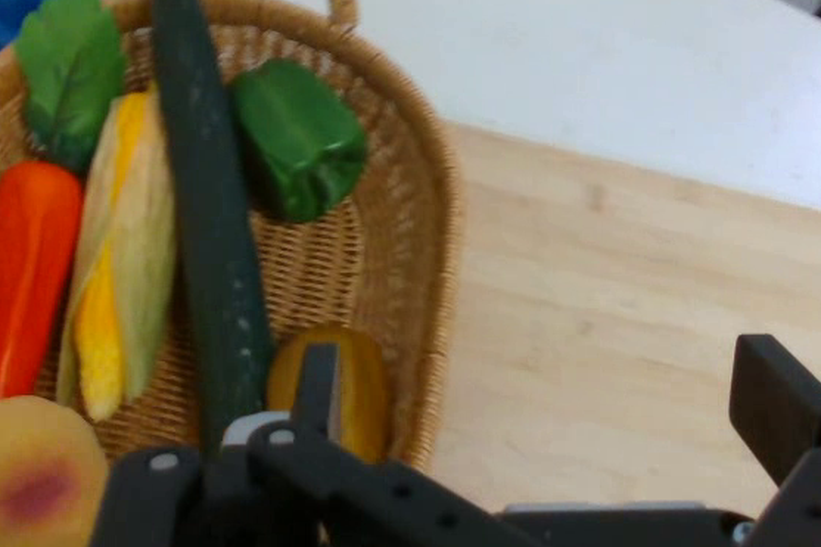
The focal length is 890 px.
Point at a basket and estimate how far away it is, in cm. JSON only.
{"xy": [373, 267], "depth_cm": 52.5}
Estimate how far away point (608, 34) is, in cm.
67.8
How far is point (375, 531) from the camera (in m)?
0.112
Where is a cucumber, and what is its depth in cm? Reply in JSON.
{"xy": [232, 338], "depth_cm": 43.7}
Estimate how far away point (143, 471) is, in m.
0.127
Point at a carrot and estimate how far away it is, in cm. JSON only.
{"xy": [39, 198], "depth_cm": 46.3}
